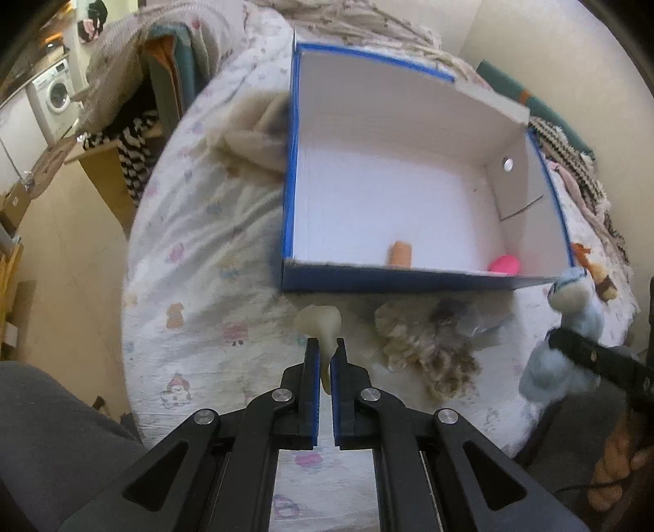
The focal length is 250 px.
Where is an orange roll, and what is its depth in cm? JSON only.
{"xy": [399, 254], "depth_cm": 26.6}
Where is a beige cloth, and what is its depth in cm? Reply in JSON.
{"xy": [254, 139], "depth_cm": 26.8}
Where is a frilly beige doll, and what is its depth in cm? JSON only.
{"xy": [425, 344], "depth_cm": 23.2}
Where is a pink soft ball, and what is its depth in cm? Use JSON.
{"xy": [505, 265], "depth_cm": 26.8}
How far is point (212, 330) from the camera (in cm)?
20.7
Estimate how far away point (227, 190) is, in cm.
28.3
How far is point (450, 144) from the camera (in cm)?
30.2
